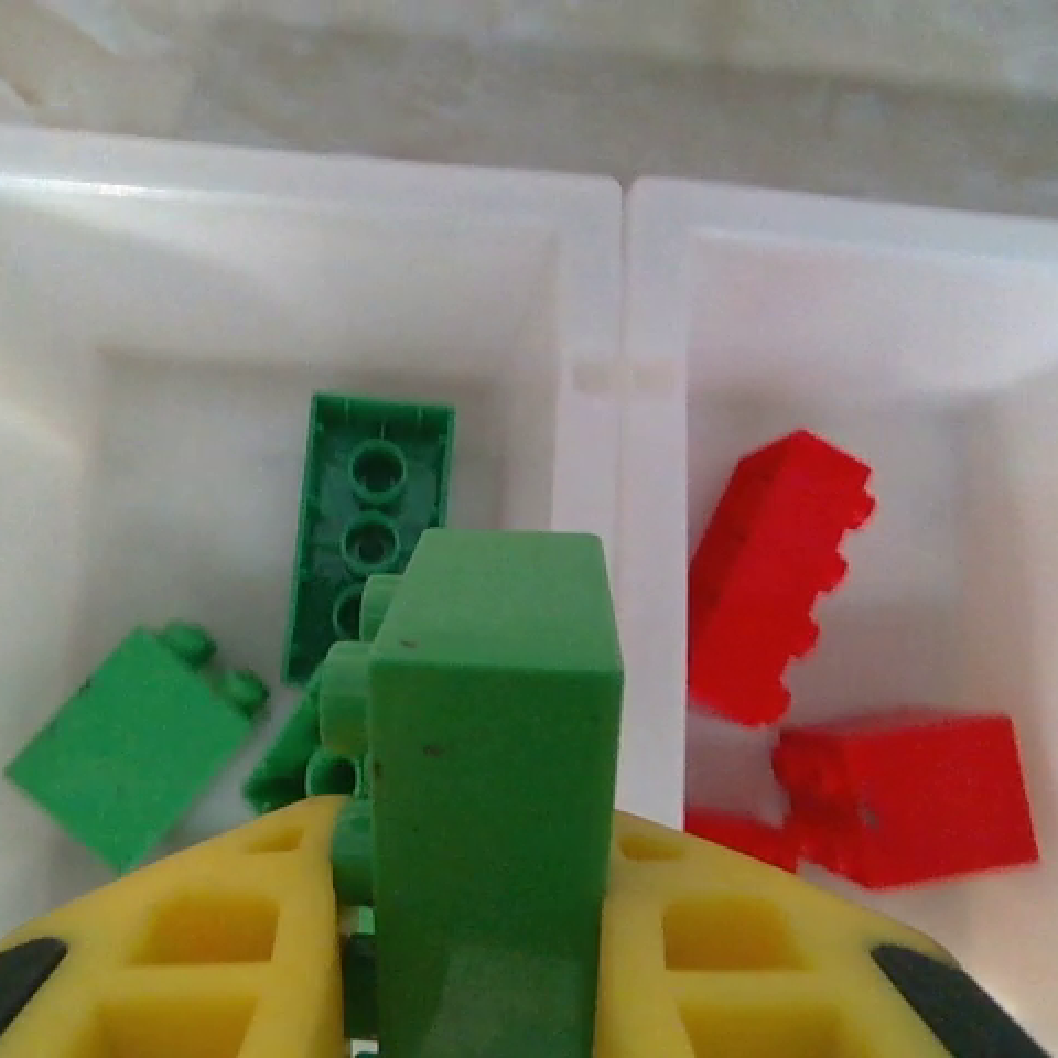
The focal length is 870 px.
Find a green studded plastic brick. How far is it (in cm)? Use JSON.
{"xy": [497, 730], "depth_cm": 6.3}
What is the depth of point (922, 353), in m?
0.19
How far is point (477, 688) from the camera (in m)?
0.06
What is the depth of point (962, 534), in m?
0.22
